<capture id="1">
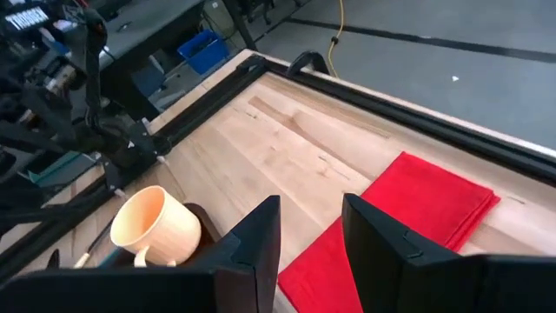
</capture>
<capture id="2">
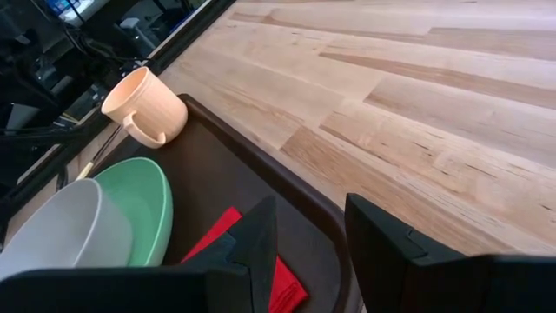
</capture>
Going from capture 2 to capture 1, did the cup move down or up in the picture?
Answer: Down.
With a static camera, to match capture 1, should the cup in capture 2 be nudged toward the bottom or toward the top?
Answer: Toward the bottom.
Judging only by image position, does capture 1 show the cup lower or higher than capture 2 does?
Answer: Lower.
